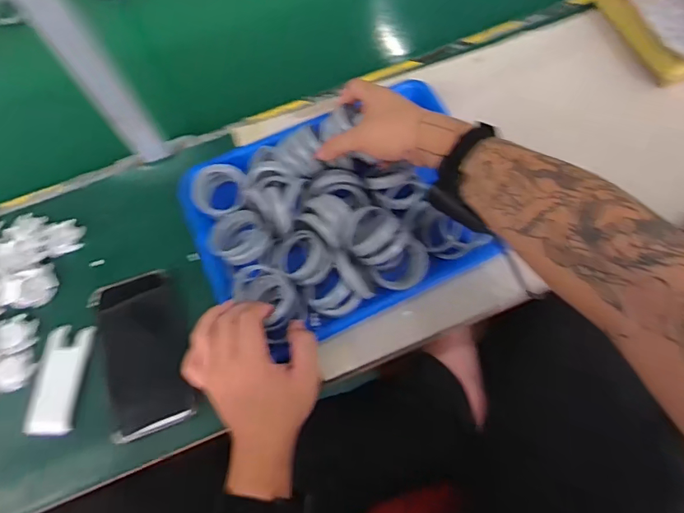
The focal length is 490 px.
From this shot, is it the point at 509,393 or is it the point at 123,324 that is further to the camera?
the point at 509,393

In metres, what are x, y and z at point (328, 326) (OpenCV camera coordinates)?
(-0.014, 0.074, 0.542)

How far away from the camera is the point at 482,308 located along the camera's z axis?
54.3 centimetres

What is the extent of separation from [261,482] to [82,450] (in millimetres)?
200

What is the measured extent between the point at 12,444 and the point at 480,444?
0.53 metres

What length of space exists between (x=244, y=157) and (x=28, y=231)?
0.27 m

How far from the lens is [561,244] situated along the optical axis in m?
0.36

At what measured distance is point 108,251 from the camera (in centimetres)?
58.5

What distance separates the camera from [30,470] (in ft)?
1.71

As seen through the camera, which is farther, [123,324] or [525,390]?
[525,390]

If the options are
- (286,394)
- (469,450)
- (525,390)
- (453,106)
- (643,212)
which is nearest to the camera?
(643,212)

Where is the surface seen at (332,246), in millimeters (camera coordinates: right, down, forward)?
(-10, -12, 529)

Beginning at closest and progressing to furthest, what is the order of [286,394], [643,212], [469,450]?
1. [643,212]
2. [286,394]
3. [469,450]

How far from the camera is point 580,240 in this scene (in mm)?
355

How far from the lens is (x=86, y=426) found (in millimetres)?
520

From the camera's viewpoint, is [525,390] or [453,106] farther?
[525,390]

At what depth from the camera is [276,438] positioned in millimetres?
466

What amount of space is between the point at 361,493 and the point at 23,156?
1209 mm

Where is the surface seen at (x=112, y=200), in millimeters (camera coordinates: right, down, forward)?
(-279, -70, 591)

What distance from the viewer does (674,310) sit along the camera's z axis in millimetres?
300

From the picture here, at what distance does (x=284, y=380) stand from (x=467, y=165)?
0.853 feet

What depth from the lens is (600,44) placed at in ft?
2.16

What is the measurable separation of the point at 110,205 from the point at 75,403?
22.3cm
